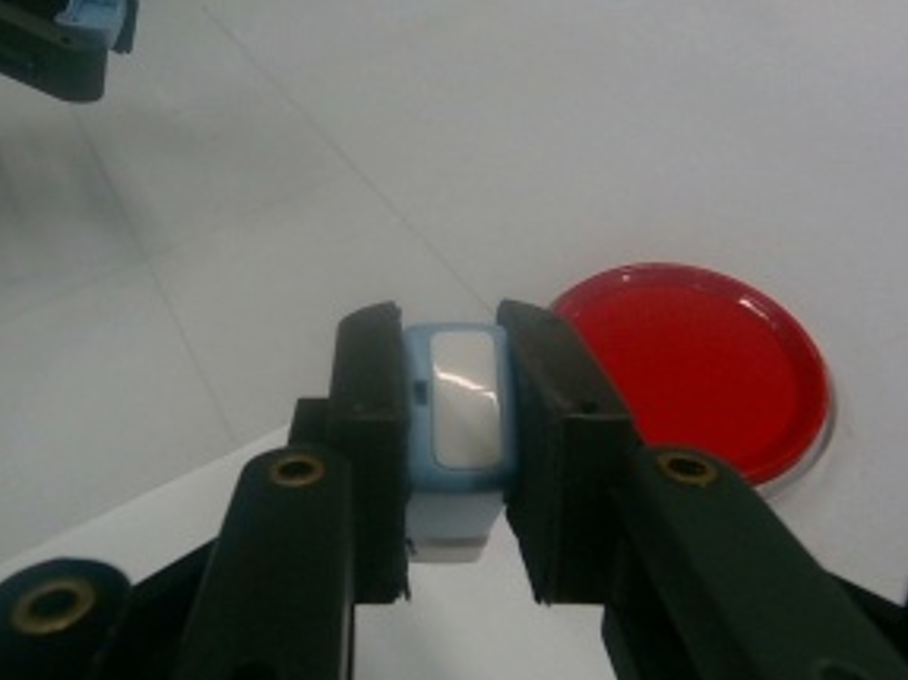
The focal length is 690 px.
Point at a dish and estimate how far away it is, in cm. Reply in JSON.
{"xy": [697, 371], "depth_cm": 18.7}
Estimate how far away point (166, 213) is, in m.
0.280
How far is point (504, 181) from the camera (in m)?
0.269
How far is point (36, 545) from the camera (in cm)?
19.0
